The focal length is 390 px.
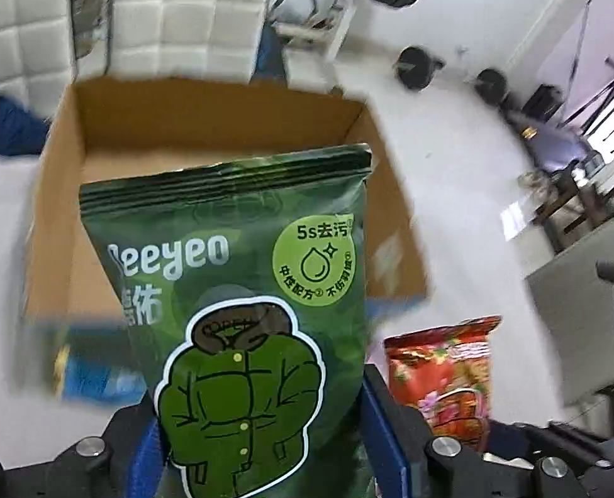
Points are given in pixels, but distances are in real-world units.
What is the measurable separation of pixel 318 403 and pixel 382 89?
6.939ft

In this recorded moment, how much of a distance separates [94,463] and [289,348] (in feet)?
0.17

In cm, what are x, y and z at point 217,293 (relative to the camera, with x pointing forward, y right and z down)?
(8.6, -2.0, 1.0)

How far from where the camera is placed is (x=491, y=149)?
2085 millimetres

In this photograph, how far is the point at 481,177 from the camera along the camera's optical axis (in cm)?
188.9

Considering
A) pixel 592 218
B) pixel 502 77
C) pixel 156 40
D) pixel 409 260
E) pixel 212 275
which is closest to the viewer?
pixel 212 275

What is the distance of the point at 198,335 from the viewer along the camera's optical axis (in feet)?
0.28

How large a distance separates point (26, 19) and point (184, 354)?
861 millimetres

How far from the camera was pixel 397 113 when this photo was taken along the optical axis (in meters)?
1.88

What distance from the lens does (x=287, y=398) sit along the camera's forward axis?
0.09 m

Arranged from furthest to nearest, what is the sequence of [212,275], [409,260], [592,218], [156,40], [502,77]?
[502,77] → [592,218] → [156,40] → [409,260] → [212,275]

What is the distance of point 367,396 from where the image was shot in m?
0.10

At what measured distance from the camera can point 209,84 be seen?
367 millimetres

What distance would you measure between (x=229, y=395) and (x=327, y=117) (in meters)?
0.40

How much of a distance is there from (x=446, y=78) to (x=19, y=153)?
2.53 m

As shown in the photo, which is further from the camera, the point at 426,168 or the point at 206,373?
the point at 426,168

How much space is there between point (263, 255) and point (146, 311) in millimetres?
30

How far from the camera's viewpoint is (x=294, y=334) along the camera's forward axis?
0.09 m

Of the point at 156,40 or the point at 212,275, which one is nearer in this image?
the point at 212,275

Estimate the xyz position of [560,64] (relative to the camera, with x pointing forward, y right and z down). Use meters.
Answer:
(2.214, 1.952, -1.398)

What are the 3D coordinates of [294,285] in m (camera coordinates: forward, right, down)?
(0.090, -0.003, 0.009)

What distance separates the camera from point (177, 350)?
0.08 m
